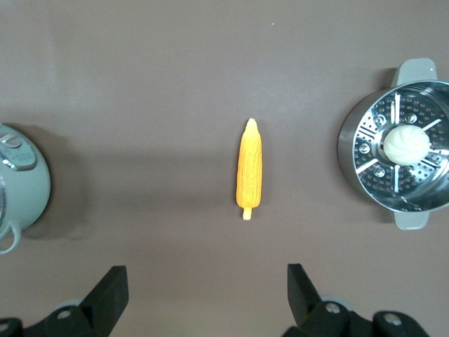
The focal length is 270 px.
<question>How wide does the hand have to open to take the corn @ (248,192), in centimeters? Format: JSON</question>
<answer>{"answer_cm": 4.7}</answer>
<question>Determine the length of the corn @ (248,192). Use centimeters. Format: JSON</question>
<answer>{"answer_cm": 21.0}</answer>
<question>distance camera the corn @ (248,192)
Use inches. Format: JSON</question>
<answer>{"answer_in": 21.1}</answer>
